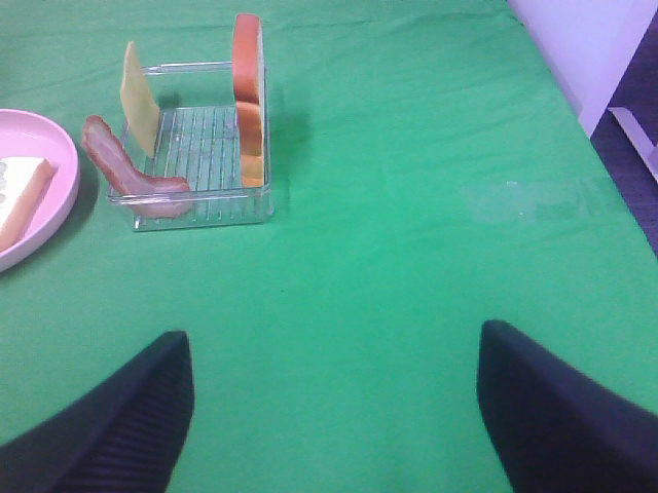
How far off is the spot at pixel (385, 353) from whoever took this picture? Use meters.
0.382 meters or so.

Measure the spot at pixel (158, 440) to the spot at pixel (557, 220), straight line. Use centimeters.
I'd say 44.1 centimeters.

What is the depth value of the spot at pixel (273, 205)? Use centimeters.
I'd say 47.7 centimeters.

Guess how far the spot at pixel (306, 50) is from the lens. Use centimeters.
It's about 64.1 centimeters away.

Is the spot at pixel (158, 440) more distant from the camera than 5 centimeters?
Yes.

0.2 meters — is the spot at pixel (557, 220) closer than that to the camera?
No.

